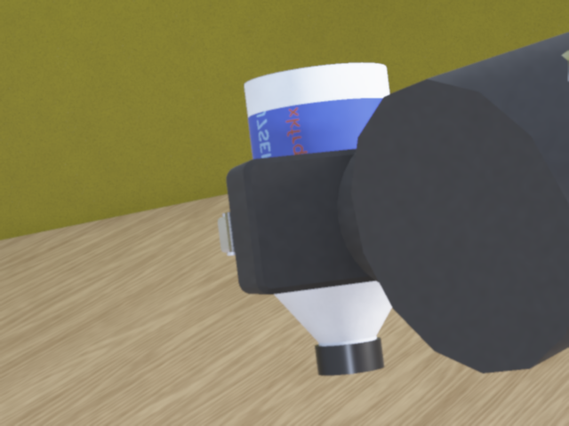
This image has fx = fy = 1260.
The image puts the point at (290, 264) at a depth of 450 mm.
The image puts the point at (314, 248) at a depth of 453 mm.
The image puts the point at (369, 353) at a depth of 554 mm.
The image puts the point at (145, 303) at a depth of 2598 mm.
The image puts the point at (222, 234) at a depth of 519 mm.
